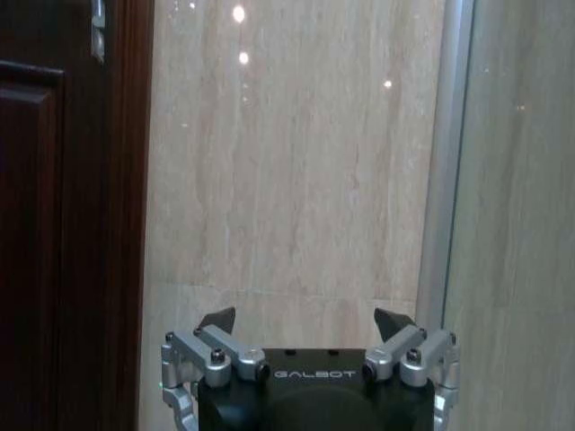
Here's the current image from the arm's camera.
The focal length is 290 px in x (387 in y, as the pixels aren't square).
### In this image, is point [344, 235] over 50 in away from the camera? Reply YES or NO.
NO

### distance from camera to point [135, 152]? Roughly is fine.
approx. 45 cm

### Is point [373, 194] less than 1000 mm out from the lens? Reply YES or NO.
YES

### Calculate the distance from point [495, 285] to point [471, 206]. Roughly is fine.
approx. 15 cm

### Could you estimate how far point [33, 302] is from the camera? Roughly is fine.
approx. 55 cm

